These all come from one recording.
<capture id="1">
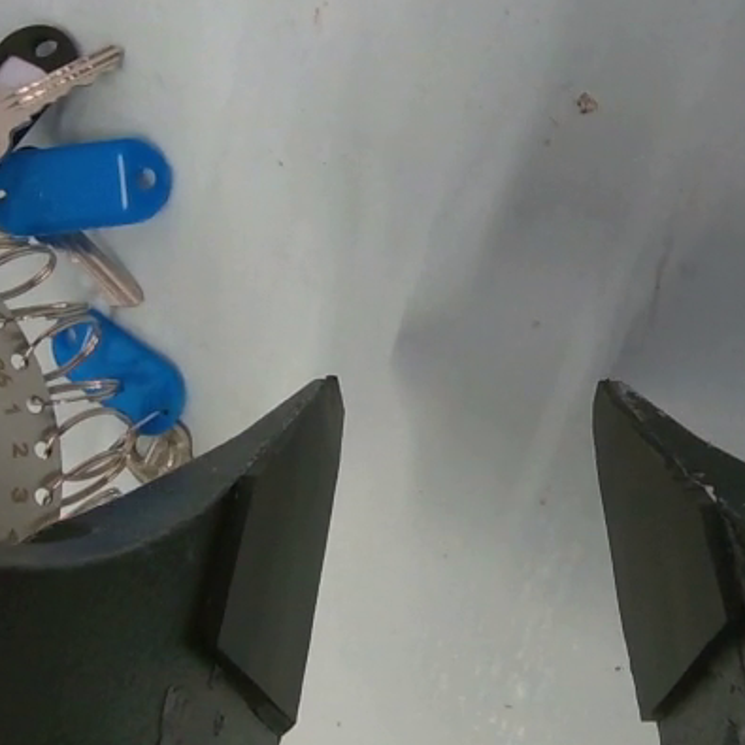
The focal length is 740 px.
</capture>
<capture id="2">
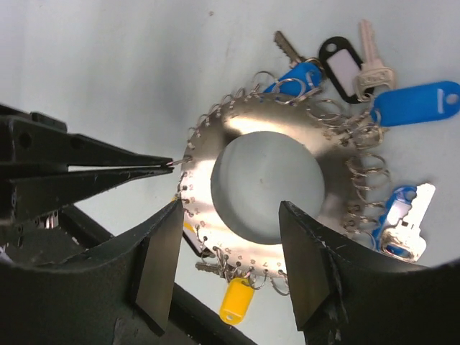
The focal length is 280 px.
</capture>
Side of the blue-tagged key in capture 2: right.
